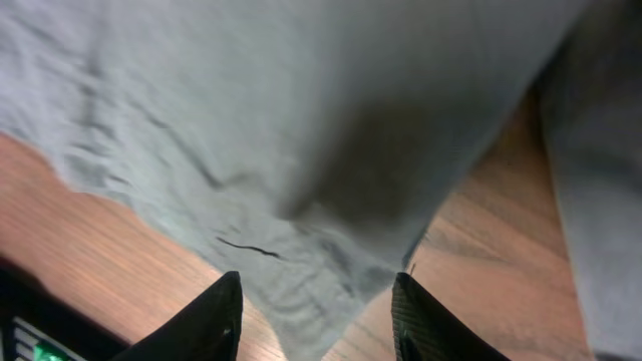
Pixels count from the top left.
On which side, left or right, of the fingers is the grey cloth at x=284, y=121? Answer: left
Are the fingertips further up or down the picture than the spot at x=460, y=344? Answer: up
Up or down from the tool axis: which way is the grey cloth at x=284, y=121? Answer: up
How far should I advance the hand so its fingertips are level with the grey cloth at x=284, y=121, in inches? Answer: 2.2 inches
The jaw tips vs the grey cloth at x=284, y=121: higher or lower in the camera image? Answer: lower
